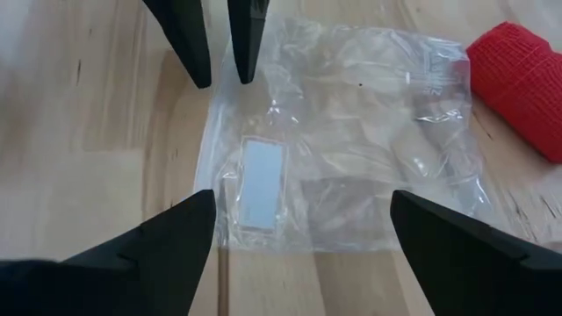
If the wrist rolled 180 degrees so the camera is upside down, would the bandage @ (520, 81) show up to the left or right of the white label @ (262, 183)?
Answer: left
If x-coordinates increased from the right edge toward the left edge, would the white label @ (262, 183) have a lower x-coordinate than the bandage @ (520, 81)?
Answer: no
